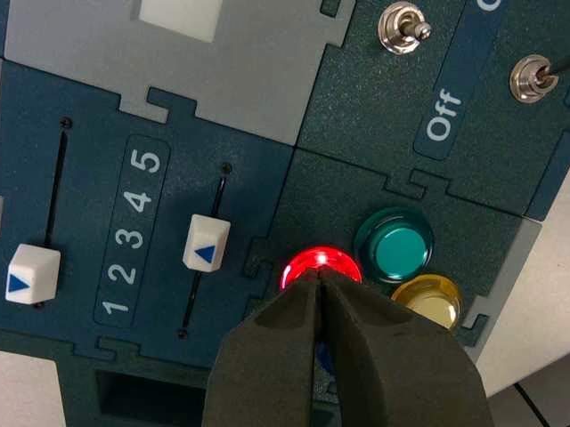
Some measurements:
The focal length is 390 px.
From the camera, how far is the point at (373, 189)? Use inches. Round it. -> 6 inches
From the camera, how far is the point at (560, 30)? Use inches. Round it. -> 5 inches
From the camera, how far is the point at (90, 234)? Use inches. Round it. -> 6 inches
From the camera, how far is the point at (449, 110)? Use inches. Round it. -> 6 inches
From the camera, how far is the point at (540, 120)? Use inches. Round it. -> 6 inches
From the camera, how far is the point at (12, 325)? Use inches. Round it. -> 6 inches
